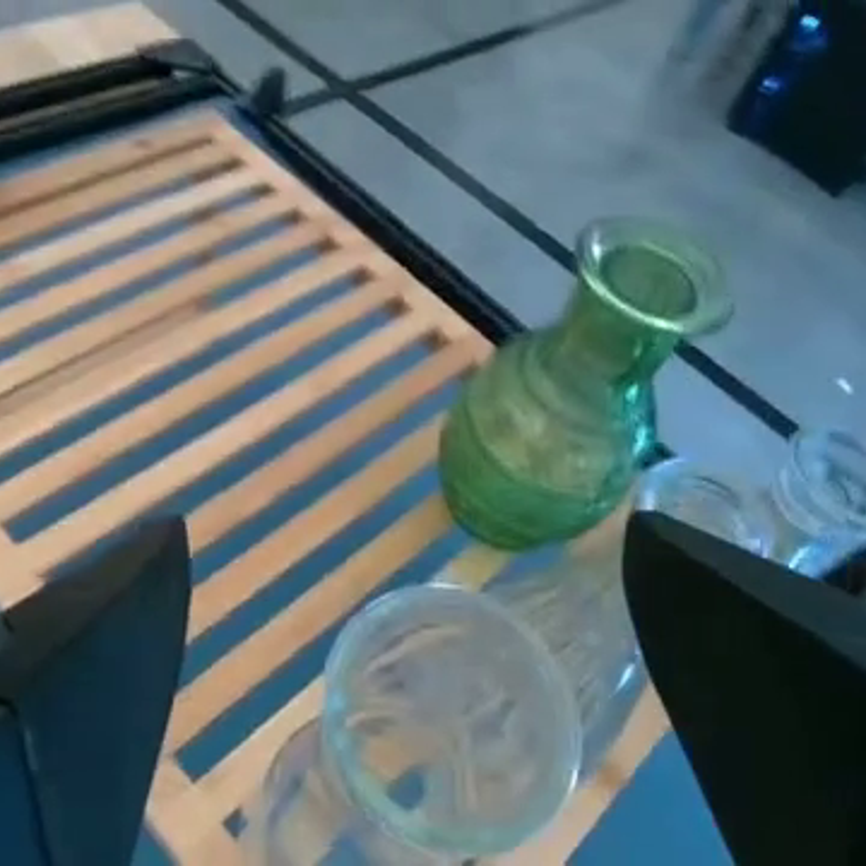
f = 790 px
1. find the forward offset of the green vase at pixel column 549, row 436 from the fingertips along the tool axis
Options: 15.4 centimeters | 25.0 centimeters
15.4 centimeters
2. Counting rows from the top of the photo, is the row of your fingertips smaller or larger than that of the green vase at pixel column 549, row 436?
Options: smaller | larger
larger
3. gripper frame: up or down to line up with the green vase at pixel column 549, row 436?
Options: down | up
down
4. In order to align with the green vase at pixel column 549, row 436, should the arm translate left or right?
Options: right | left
right
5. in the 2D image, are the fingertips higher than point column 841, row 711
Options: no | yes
yes
